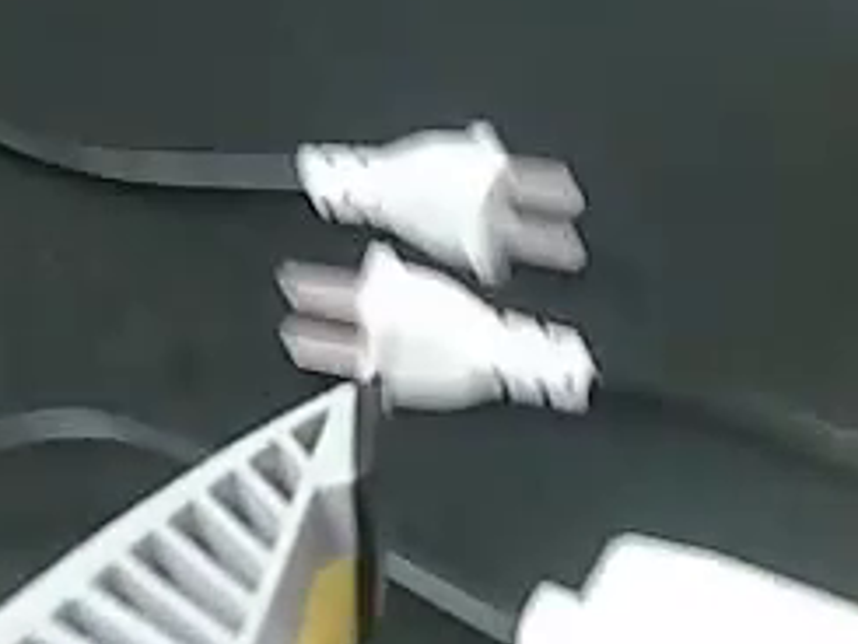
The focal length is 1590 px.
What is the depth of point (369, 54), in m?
0.367
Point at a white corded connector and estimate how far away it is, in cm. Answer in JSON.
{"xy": [474, 204], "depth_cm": 30.0}
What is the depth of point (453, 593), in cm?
25.3
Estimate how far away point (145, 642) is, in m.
0.094
